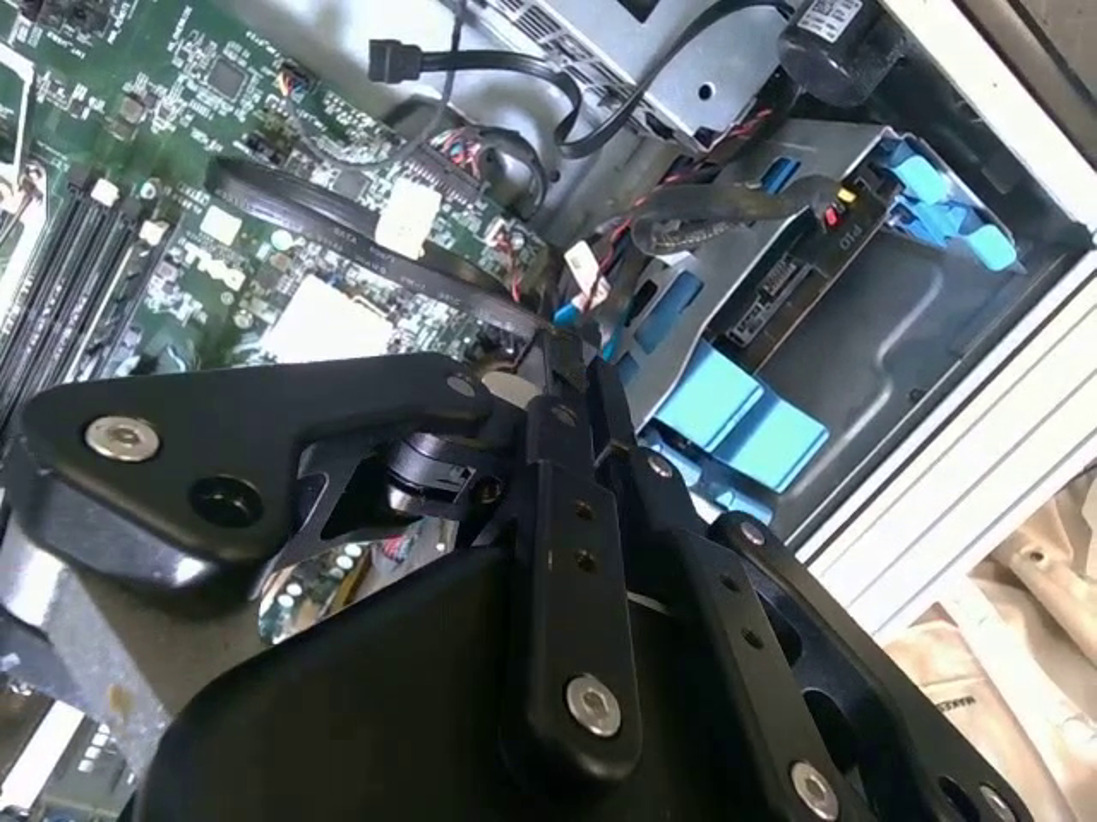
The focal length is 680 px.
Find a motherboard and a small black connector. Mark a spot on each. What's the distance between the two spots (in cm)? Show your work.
Motherboard: at (134, 274), depth ≈ 27.5 cm
Small black connector: at (395, 60), depth ≈ 24.3 cm
Gap in the image plane ≈ 13.4 cm
Depth gap = 27.5 - 24.3 = 3.2 cm
Total distance = √(gap in the image plane² + depth gap²) = √(13.4² + 3.2²) = 13.8 cm
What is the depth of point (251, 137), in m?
0.273
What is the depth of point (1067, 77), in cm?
16.0
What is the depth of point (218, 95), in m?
0.266
